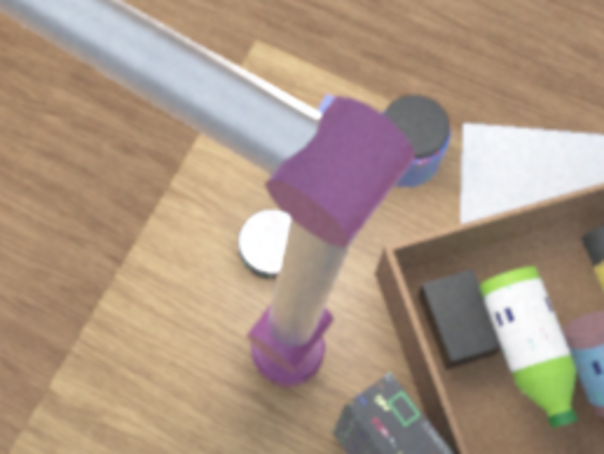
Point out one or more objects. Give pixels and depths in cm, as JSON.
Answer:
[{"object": "can", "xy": [263, 242], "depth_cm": 136.1}, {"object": "jar", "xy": [422, 132], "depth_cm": 133.4}]

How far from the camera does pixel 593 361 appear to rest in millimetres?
1274

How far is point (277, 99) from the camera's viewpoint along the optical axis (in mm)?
720

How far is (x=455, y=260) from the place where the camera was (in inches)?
54.96

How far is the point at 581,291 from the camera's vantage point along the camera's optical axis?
139.0 centimetres

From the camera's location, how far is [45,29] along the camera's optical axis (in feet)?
2.506

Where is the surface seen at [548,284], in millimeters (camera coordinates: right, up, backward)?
(301, -68, -1391)

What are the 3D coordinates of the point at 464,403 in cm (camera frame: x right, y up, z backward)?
(19.0, -20.9, -134.2)

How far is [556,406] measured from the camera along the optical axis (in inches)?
49.26

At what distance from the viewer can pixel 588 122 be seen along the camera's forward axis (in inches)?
86.60

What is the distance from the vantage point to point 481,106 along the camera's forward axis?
7.227 ft
